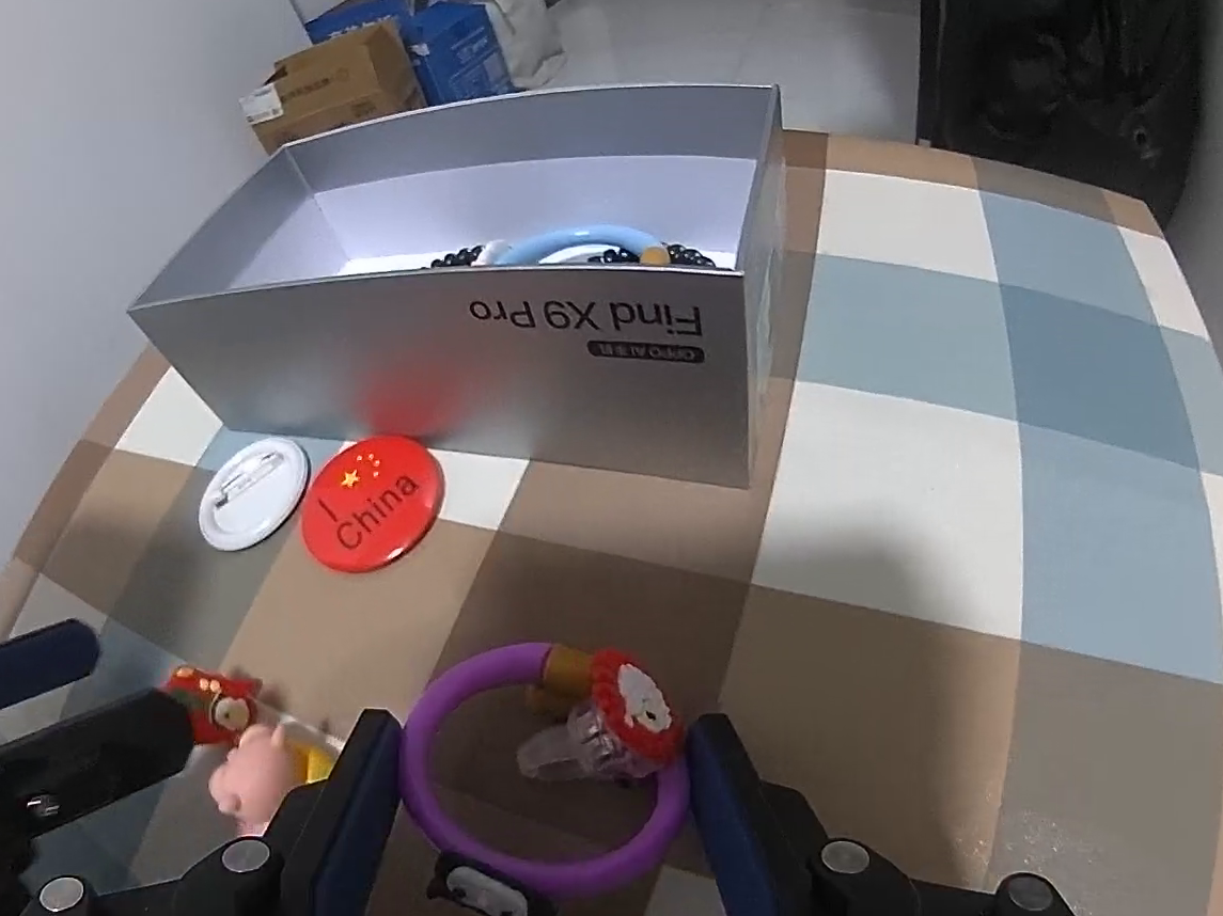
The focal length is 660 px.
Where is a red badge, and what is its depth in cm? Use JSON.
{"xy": [373, 504], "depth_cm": 17.2}
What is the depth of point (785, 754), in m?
0.12
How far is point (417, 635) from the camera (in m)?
0.15
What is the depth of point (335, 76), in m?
0.81
